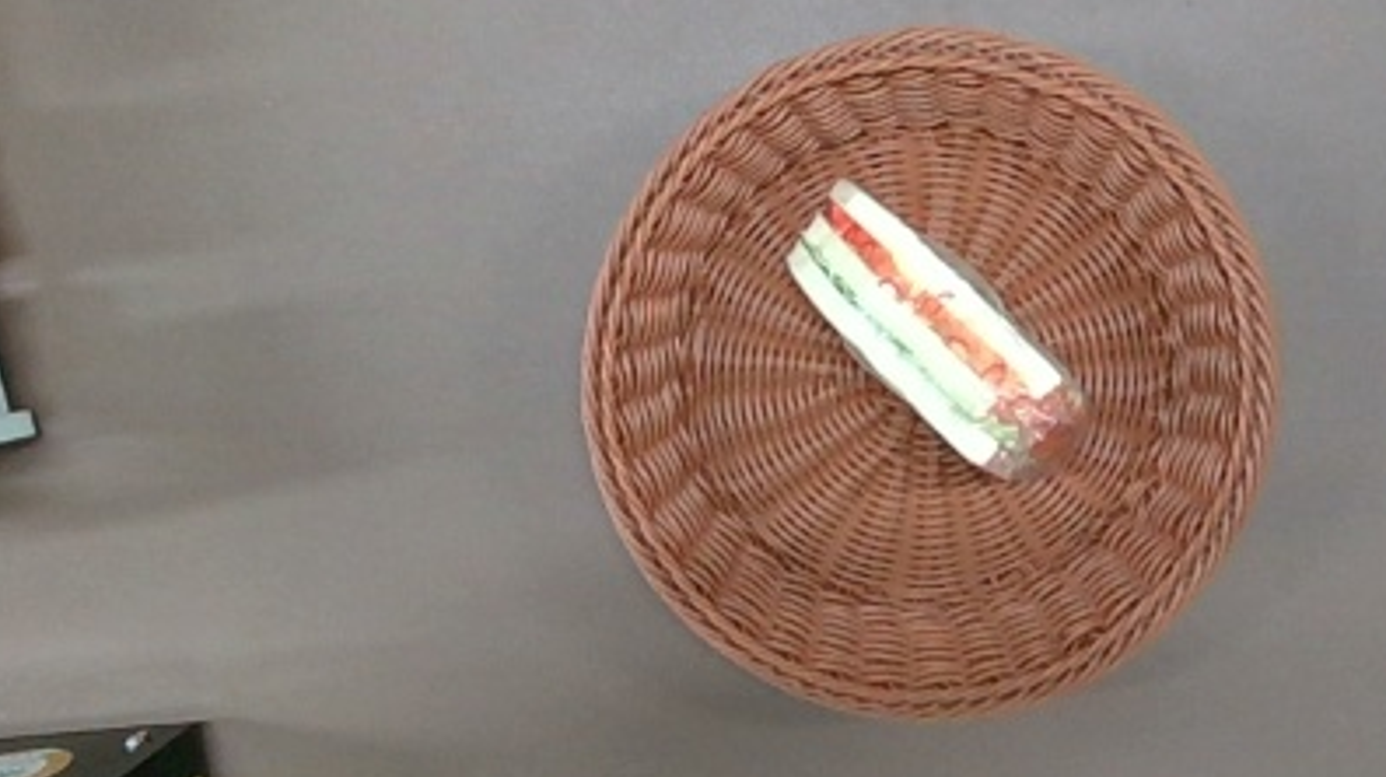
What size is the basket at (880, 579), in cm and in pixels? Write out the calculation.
Physical size ≈ 29.0 cm
Opposite edges: (586, 372), (1275, 372)
Size in pixels = 1275 − 586 = 689 px
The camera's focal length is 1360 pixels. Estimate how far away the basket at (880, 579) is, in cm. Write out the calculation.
Distance = focal length × physical size ÷ size in pixels = 1360 × 29.0 ÷ 689 = 57.2 cm
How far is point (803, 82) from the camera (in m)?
0.559
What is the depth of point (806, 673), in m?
0.594
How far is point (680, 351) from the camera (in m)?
0.610
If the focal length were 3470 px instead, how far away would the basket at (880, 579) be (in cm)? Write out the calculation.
Distance = focal length × physical size ÷ size in pixels = 3470 × 29.0 ÷ 689 = 146.1 cm
